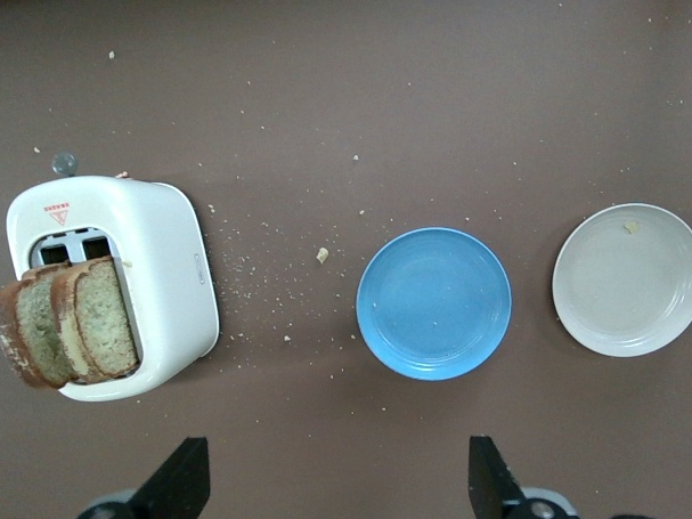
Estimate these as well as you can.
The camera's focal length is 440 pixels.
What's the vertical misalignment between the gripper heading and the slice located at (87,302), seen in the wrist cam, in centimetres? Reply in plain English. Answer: Shift 2.3 cm up to line up.
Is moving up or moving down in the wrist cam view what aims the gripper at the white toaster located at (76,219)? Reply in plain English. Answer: It has to go up to point at the white toaster located at (76,219).
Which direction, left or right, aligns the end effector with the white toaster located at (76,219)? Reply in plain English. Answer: That's left.
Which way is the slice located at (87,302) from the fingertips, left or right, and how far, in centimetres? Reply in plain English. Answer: 23.0 cm to the left or so.
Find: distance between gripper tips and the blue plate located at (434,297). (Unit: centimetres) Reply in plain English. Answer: About 42.7 cm straight-line.
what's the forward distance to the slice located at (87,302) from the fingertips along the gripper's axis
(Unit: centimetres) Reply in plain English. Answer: About 21.2 cm, forward only.
